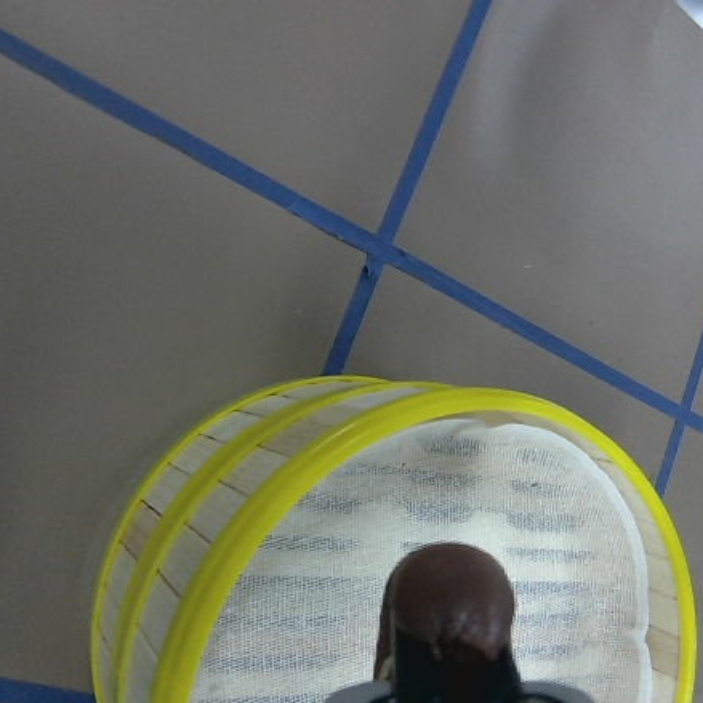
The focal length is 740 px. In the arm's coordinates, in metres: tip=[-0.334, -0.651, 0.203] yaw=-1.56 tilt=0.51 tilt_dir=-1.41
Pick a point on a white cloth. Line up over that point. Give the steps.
White cloth: at (511, 481)
Spot straight below the gripper: (272, 545)
Gap right in the picture ~ 0.104 m
Gap up in the picture ~ 0.013 m
Picture right, in the arm's axes = (cos(yaw), sin(yaw)) = (cos(-1.56), sin(-1.56)) = (0.011, -1.000)
Picture up, in the arm's axes = (-sin(yaw), cos(yaw)) = (1.000, 0.011)
Move = gap right * picture right + gap up * picture up = 0.104 * (0.011, -1.000) + 0.013 * (1.000, 0.011) = (0.014, -0.104) m
Goal = tip + move = (-0.334, -0.651) + (0.014, -0.104) = (-0.320, -0.755) m
Length of the move = sqrt(0.014**2 + (-0.104)**2) = 0.105 m
Lined up before moving (within 0.02 m)? 0.105 >= 0.02, so no
